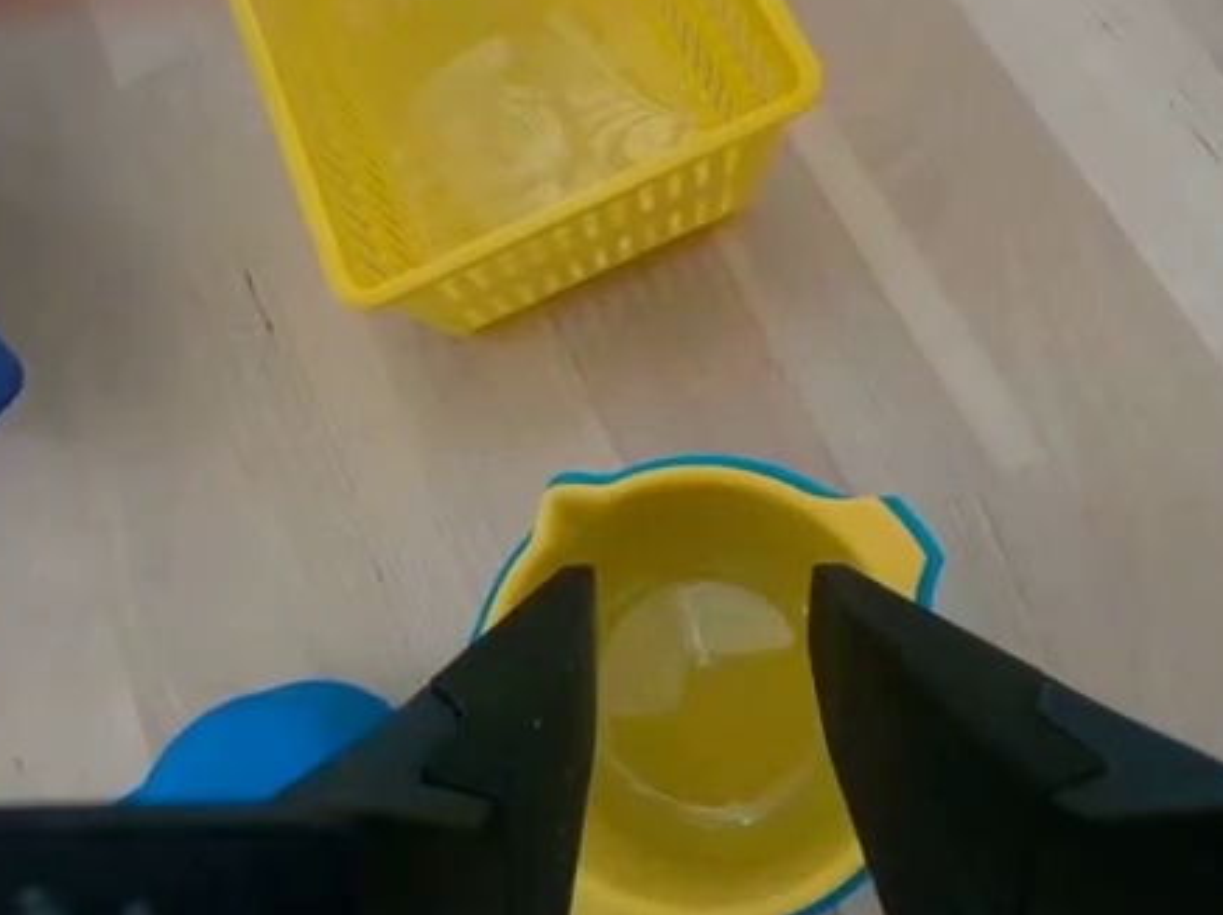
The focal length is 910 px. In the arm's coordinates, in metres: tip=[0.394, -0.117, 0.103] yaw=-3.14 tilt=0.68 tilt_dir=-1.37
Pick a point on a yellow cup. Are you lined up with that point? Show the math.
Yellow cup: pixel (689, 698)
Where the gripper would land if it went straight down: (745, 677)
Gap right in the image ≈ -0.012 m
Gap up in the image ≈ -0.005 m
Image right, in the arm's axes = (cos(yaw), sin(yaw)) = (cos(-3.14), sin(-3.14)) = (-1.000, -0.002)
Image up, in the arm's axes = (-sin(yaw), cos(yaw)) = (0.002, -1.000)
Move = gap right × image right + gap up × image up = -0.012 × (-1.000, -0.002) + (-0.005) × (0.002, -1.000) = (0.012, 0.005) m
Goal = tip + move = (0.394, -0.117) + (0.012, 0.005) = (0.406, -0.112) m
Length of the move = √(0.012² + 0.005²) = 0.013 m
Lined up (within 0.02 m)? 0.013 < 0.02, so yes
